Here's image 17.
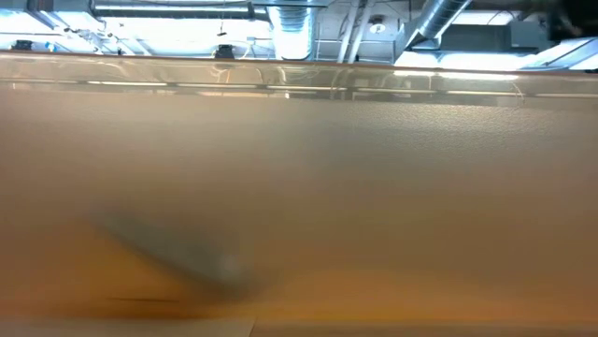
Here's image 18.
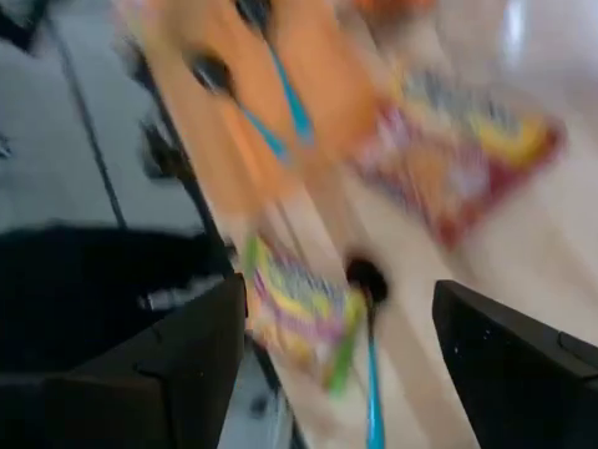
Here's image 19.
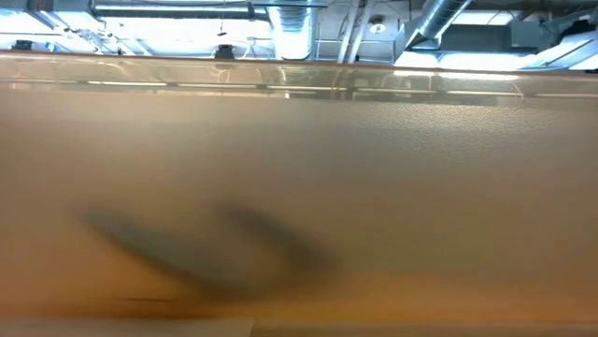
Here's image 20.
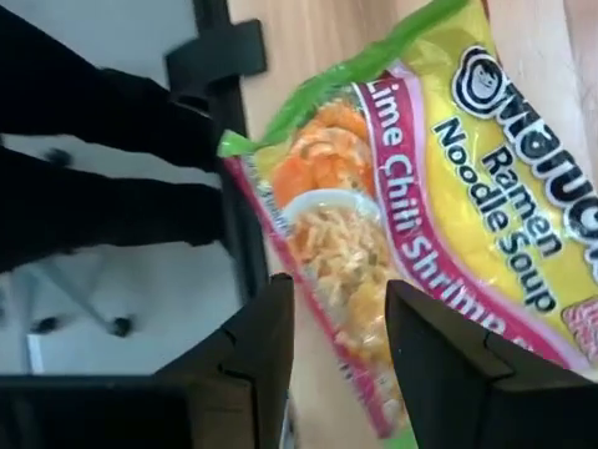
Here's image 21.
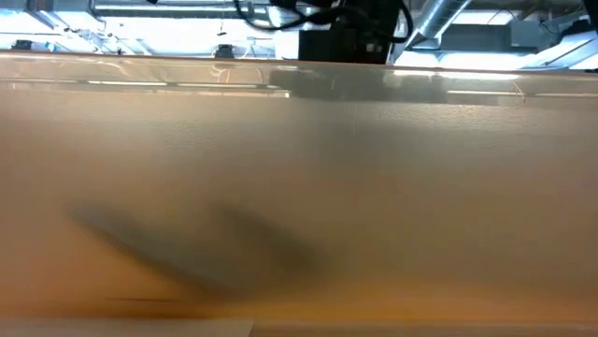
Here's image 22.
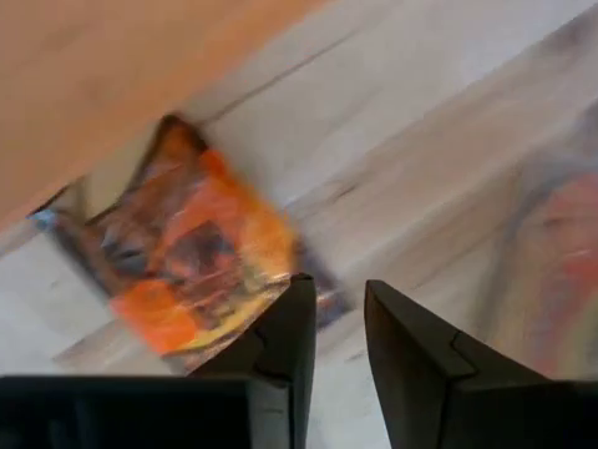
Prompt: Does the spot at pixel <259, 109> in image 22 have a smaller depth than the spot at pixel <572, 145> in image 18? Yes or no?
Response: yes

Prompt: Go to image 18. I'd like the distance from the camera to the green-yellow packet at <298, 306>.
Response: ~42.8 centimetres

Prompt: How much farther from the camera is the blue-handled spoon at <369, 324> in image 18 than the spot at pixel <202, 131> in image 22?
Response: 23.1 centimetres

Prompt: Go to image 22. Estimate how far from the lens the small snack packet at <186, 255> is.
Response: ~15.1 centimetres

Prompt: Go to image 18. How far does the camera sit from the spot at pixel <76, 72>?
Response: ~241.2 centimetres

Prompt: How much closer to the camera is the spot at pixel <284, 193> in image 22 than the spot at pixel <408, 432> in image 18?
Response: 19.4 centimetres

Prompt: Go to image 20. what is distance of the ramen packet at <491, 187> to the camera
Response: ~12.6 centimetres

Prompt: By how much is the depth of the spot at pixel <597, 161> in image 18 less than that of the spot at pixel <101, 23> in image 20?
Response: 111.3 centimetres

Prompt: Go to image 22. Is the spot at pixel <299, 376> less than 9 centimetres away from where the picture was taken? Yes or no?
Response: yes

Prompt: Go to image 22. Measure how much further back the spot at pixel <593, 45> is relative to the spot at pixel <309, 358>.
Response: ~10.6 centimetres

